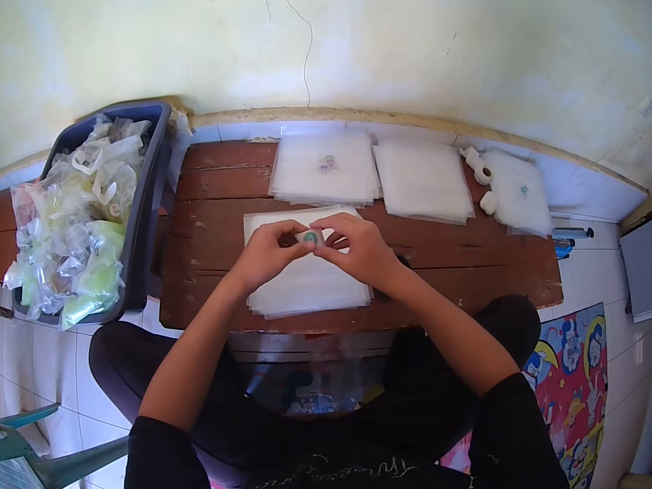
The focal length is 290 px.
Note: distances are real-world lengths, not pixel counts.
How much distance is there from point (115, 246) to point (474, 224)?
2.371 ft

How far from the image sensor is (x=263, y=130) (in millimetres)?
629

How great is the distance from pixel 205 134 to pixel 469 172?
662mm

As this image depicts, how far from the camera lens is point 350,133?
2.076ft

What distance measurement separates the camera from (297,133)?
620mm

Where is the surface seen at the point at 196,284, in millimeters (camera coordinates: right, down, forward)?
(-250, 77, 512)

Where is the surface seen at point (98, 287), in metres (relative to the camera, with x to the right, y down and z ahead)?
(-0.342, 0.063, 0.327)

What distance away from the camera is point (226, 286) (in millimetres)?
332

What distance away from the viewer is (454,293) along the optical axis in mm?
552

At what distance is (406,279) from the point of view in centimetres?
36.3

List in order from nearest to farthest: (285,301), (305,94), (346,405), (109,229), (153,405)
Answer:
(153,405)
(109,229)
(285,301)
(305,94)
(346,405)

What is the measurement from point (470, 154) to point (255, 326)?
0.650 m

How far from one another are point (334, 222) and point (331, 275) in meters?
0.149

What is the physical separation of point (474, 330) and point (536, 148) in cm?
73.7

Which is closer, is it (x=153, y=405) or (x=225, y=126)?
(x=153, y=405)

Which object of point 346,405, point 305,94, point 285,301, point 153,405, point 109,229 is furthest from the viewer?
point 346,405

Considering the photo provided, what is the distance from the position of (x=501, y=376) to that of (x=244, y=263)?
0.374m

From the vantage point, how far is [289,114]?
2.014ft

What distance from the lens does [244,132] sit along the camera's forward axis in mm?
628

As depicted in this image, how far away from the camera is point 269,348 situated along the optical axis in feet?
2.457

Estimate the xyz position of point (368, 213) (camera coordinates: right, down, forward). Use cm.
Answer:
(8.9, -6.4, 59.2)

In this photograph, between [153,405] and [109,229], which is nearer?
[153,405]

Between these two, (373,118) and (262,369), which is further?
(262,369)
